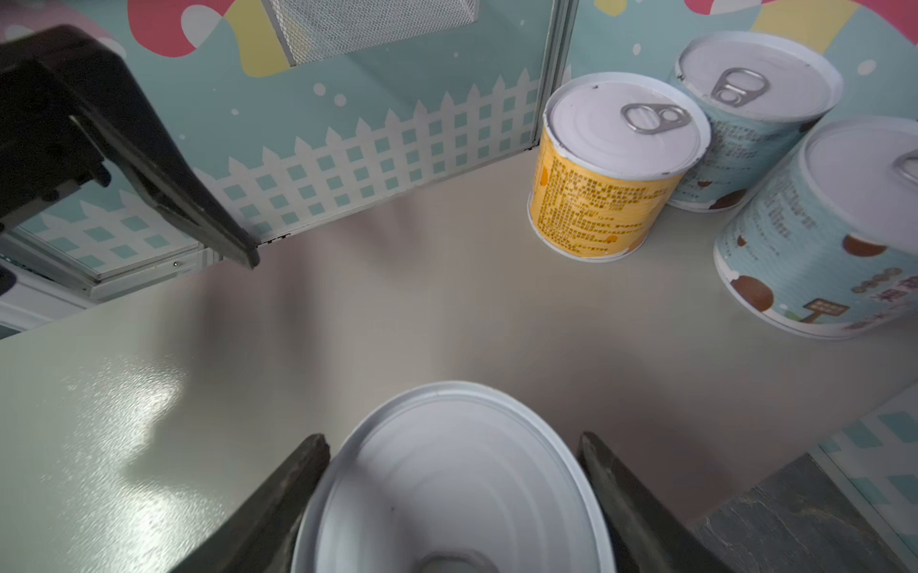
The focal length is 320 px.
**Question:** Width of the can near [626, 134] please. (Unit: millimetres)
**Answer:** 69 mm

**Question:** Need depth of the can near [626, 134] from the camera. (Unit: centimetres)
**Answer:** 15.2 cm

